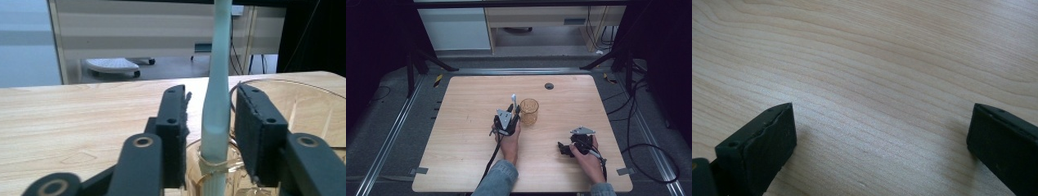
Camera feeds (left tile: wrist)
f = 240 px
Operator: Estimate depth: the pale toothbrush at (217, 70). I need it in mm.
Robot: About 83 mm.
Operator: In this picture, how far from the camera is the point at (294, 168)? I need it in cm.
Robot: Approximately 6.5 cm.
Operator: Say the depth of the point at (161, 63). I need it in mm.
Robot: Depth: 2313 mm.
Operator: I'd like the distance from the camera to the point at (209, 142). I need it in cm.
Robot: I'd estimate 8.7 cm.
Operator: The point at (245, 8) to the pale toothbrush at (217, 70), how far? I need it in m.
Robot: Looks like 1.532 m.
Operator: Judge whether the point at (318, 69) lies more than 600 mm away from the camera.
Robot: Yep
